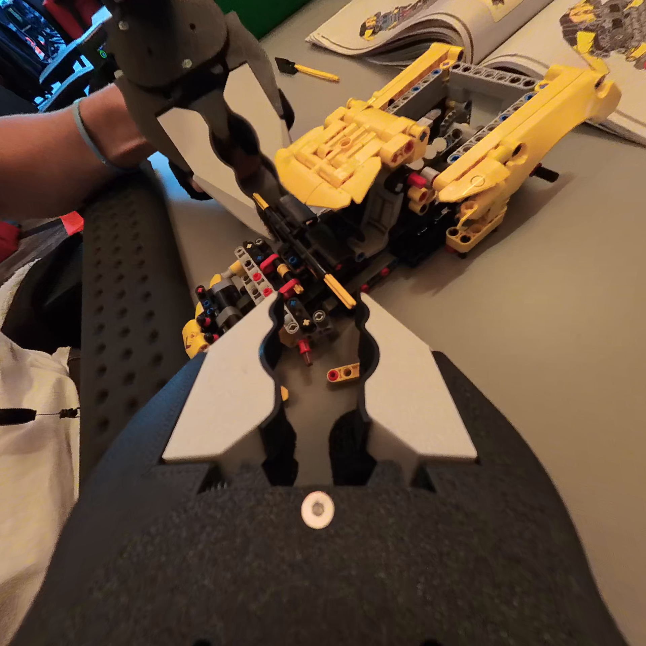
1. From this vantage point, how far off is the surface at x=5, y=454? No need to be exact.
About 0.18 m
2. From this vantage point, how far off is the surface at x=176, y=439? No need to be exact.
About 0.07 m
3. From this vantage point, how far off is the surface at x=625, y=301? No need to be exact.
About 0.13 m
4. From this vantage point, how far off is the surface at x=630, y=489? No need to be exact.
About 0.10 m
